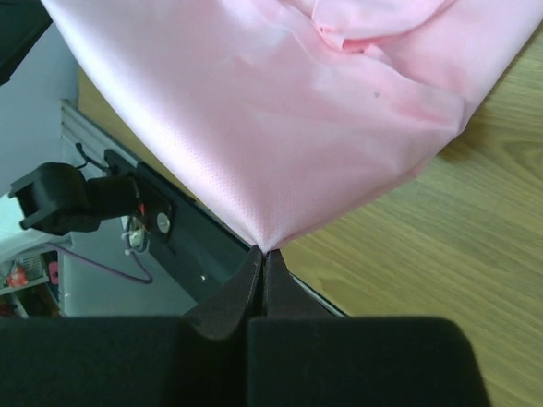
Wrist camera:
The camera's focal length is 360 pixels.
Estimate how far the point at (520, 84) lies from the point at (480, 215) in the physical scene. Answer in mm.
85

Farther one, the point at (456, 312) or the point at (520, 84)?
point at (456, 312)

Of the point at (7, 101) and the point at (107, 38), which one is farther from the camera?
point at (7, 101)

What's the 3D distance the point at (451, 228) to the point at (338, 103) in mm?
120

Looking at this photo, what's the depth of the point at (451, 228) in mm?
255

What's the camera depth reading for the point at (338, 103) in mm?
242

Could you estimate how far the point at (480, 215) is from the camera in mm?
240

